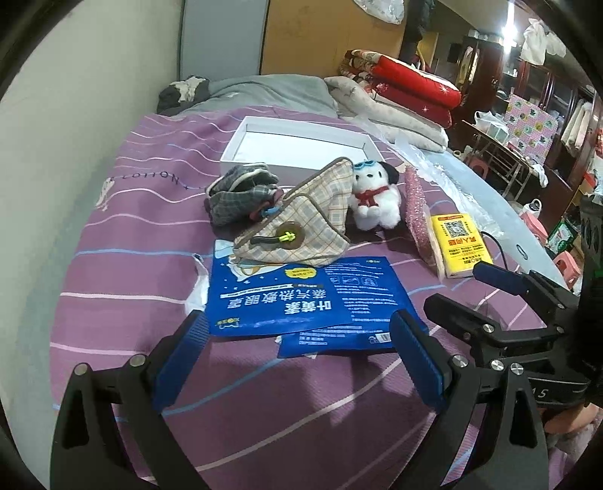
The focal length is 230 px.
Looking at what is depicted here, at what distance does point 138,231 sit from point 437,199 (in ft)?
1.393

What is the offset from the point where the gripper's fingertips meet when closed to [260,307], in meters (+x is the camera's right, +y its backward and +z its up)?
(-0.025, -0.017, -0.004)

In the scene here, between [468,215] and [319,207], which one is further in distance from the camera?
[468,215]

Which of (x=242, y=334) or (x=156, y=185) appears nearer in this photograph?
(x=242, y=334)

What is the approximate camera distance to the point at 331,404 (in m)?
0.115

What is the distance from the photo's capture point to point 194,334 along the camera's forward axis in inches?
3.57

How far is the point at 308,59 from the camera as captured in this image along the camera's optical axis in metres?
0.920

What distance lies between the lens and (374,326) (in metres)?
0.143

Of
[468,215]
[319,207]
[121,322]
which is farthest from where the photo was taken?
[468,215]

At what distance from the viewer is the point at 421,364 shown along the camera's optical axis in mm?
73

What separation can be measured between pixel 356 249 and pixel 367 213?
4.1 centimetres

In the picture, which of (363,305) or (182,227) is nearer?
(363,305)

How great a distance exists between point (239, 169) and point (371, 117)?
0.850 meters

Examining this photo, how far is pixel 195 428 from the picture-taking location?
94 millimetres

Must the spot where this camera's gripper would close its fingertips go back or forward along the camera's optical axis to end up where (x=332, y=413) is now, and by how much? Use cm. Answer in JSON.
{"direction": "back", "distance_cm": 2.0}

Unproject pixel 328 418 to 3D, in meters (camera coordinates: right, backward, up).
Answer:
(0.017, -0.108, -0.099)

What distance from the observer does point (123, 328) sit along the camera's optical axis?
0.120 m

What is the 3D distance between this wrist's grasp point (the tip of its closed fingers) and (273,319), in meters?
0.021

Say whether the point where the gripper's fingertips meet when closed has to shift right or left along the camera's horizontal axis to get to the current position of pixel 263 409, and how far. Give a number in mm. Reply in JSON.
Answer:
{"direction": "left", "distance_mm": 20}

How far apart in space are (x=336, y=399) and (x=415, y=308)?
0.332ft

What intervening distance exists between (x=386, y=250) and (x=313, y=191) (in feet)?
0.358

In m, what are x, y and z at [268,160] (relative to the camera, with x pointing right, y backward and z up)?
(-0.053, -0.372, 0.150)

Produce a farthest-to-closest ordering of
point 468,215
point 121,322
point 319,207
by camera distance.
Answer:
point 468,215, point 319,207, point 121,322

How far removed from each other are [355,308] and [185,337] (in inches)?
4.36

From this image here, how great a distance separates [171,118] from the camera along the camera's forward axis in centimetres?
43.4

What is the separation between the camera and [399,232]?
26.4 centimetres

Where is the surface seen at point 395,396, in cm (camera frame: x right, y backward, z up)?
(6.3, -11.9, -9.6)
